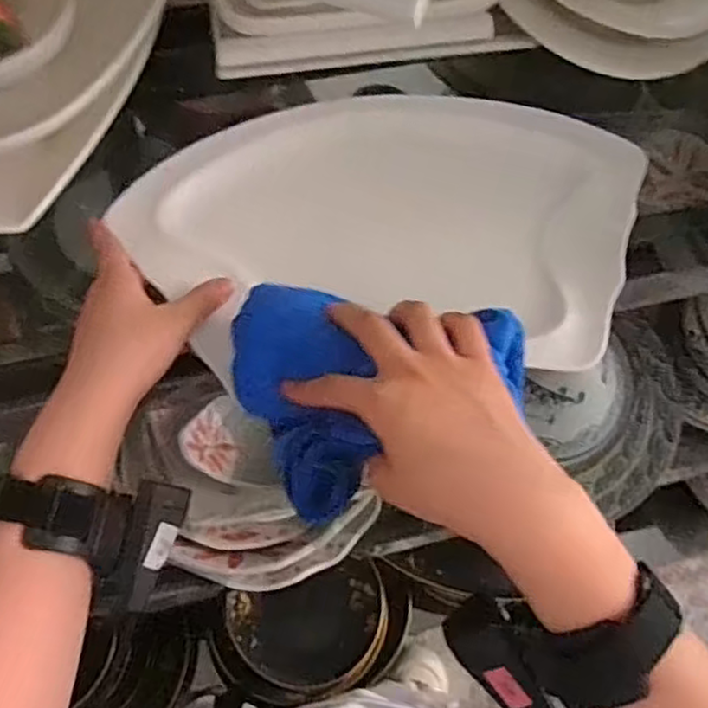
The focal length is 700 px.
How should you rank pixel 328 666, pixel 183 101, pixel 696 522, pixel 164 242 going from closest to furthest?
1. pixel 164 242
2. pixel 183 101
3. pixel 328 666
4. pixel 696 522

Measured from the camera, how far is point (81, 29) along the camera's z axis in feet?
1.57

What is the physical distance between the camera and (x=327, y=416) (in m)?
0.36

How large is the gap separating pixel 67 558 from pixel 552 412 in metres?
0.48

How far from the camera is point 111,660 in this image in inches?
39.83

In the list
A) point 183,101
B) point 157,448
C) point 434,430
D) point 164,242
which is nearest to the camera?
point 434,430

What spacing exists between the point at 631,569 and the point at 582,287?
215 mm

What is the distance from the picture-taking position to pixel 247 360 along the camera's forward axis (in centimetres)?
39.3

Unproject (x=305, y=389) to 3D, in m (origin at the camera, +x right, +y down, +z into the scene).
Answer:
(-0.026, 0.019, 0.378)

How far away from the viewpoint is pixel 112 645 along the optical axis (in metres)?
1.01

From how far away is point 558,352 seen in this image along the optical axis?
1.484 ft

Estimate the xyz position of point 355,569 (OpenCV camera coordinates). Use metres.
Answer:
(0.002, 0.321, 1.044)

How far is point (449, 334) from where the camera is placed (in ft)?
1.20

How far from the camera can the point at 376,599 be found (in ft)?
3.37

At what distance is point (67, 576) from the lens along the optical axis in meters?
0.34

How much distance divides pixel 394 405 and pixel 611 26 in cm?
38.5

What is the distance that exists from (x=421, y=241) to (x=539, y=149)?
0.11 meters

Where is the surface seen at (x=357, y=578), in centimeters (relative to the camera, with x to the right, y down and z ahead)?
(0.6, 33.4, 104.0)

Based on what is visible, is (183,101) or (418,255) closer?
(418,255)

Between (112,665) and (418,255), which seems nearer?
(418,255)

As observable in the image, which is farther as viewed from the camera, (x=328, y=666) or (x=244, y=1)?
(x=328, y=666)

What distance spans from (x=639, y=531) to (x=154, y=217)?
1.27 m

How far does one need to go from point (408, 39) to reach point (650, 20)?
0.18m
